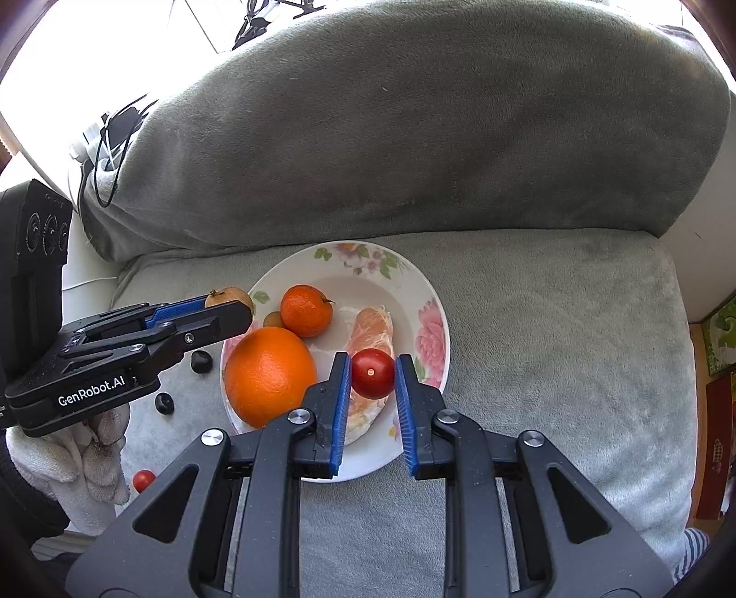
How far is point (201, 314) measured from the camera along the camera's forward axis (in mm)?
123

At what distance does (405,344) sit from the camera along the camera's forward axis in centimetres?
18.8

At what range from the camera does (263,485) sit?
50 millimetres

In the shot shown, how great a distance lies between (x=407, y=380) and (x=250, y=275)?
0.241 m

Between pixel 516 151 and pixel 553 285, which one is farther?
pixel 553 285

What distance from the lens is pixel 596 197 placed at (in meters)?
0.163

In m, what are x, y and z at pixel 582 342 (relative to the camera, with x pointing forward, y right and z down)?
(0.161, 0.153, 0.037)

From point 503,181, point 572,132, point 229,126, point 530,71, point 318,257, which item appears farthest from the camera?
point 318,257

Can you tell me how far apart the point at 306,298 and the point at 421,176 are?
0.401 feet

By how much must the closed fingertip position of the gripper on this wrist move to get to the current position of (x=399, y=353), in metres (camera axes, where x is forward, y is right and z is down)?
(0.059, 0.019, 0.006)

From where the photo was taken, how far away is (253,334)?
0.180 m

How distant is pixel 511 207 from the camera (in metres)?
0.202

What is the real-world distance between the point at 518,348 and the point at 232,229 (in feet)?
0.947

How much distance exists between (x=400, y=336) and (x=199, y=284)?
0.270 metres

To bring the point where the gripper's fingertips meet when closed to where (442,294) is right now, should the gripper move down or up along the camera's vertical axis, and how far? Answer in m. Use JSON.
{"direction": "up", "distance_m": 0.033}

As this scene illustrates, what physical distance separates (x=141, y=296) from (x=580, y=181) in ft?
1.890

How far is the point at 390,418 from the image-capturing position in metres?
0.164

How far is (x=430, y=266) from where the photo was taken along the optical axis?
230 mm

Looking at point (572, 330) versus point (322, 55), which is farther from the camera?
point (572, 330)

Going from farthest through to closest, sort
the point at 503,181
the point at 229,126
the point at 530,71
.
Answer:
the point at 503,181
the point at 229,126
the point at 530,71

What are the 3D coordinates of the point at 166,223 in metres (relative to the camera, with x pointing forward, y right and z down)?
(0.277, -0.252, -0.083)

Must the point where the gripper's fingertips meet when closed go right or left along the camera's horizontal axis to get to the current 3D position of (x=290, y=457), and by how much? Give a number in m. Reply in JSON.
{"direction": "left", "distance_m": 0.022}

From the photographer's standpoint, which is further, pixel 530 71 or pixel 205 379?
pixel 205 379

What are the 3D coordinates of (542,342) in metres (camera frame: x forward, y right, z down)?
(0.172, 0.122, 0.037)

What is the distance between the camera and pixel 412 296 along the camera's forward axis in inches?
7.65

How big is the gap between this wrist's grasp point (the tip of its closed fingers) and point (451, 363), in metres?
0.082

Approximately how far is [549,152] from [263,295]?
251 millimetres
